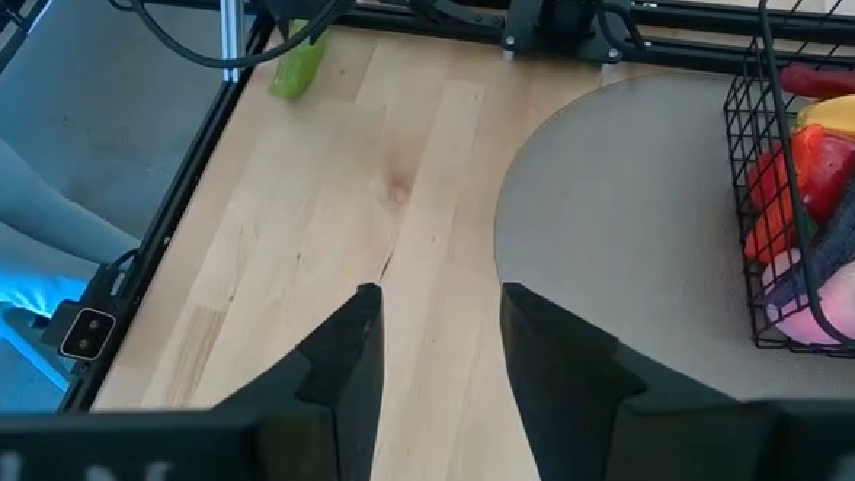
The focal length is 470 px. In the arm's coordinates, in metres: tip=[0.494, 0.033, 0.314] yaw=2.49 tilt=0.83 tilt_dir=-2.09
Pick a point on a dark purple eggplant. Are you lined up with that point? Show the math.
Dark purple eggplant: pixel (838, 249)
Going straight down, the gripper lands at: (463, 419)
Offset right in the image ≈ 0.259 m
Offset up in the image ≈ 0.099 m
Image right, in the arm's axes = (cos(yaw), sin(yaw)) = (cos(2.49), sin(2.49)) = (-0.795, 0.606)
Image up, in the arm's axes = (-sin(yaw), cos(yaw)) = (-0.606, -0.795)
Move = offset right × image right + offset up × image up = 0.259 × (-0.795, 0.606) + 0.099 × (-0.606, -0.795) = (-0.266, 0.078) m
Goal = tip + move = (0.494, 0.033) + (-0.266, 0.078) = (0.228, 0.111) m
Distance to move = √((-0.266)² + 0.078²) = 0.277 m
Lined up (within 0.02 m)? 0.277 ≥ 0.02, so no
